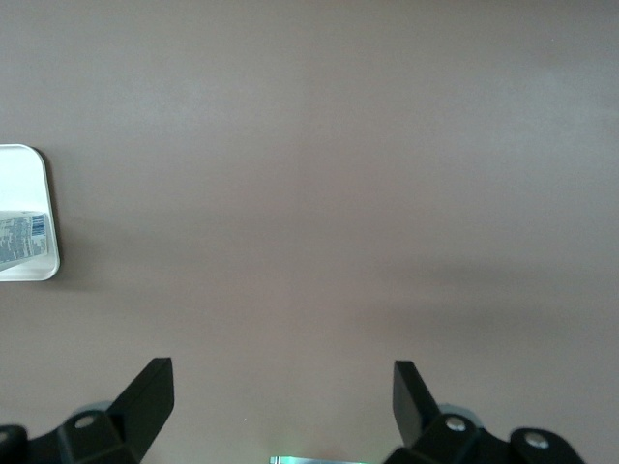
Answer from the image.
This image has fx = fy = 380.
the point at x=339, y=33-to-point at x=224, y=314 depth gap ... 3.4 inches.
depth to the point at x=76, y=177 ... 23.4 inches.
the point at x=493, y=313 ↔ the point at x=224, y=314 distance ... 17.6 inches.
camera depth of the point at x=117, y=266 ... 24.4 inches.
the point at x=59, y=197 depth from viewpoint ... 23.6 inches.
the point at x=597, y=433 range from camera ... 25.5 inches.
